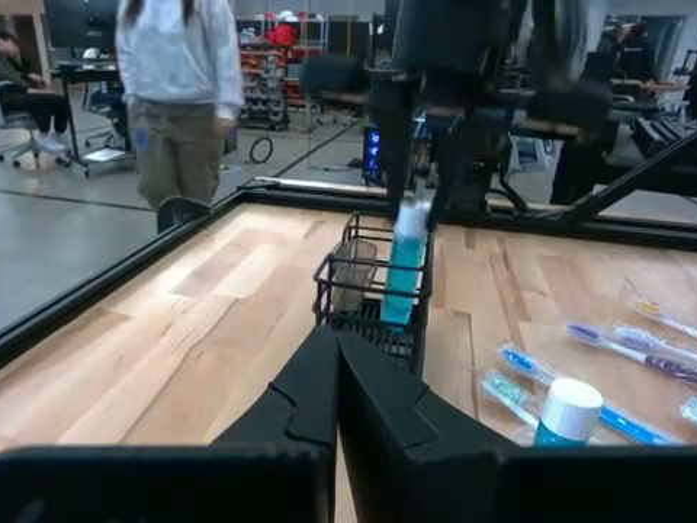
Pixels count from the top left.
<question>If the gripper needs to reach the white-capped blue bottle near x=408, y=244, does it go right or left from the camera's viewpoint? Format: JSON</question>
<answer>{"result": "right"}</answer>
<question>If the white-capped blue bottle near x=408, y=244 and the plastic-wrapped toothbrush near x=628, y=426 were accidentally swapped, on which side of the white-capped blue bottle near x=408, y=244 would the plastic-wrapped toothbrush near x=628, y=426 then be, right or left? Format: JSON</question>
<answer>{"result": "left"}</answer>
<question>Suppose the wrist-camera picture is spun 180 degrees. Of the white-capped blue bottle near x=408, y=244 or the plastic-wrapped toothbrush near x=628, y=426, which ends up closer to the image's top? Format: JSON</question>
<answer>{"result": "the plastic-wrapped toothbrush"}</answer>
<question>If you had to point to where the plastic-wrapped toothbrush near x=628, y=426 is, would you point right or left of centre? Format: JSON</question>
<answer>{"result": "right"}</answer>
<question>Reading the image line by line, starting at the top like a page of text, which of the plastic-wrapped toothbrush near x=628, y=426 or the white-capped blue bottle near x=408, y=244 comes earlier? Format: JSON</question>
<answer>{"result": "the white-capped blue bottle"}</answer>
